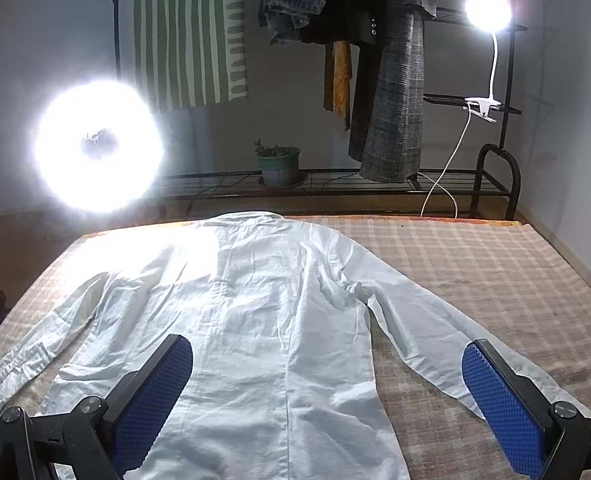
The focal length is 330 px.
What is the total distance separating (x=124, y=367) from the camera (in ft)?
1.257

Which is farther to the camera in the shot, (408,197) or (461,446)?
(408,197)

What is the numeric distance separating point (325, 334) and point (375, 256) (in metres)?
0.202

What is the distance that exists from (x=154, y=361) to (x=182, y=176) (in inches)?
51.44

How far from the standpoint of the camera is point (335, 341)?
0.396m

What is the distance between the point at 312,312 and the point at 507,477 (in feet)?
1.080

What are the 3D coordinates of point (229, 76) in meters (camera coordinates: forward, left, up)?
(0.943, 0.217, 0.517)

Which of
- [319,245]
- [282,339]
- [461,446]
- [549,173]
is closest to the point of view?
[461,446]

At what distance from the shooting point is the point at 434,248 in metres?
0.588

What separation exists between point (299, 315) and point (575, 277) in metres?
0.530

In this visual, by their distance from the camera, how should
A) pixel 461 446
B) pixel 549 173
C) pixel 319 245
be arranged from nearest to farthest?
1. pixel 461 446
2. pixel 319 245
3. pixel 549 173

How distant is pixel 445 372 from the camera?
1.082ft

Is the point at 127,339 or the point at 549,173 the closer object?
the point at 127,339

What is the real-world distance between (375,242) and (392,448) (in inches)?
16.39

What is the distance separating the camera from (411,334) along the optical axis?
0.387 m

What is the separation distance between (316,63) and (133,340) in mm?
1331

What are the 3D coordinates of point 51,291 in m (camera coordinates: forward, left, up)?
(0.552, 0.522, -0.105)

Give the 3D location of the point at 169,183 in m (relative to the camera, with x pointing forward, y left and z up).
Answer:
(1.253, 0.513, 0.226)

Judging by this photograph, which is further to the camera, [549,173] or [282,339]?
[549,173]

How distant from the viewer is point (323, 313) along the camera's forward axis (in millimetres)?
442

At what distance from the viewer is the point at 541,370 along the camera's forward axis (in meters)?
0.300

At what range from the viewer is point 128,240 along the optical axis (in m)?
0.704

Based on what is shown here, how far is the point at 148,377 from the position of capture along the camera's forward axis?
83mm
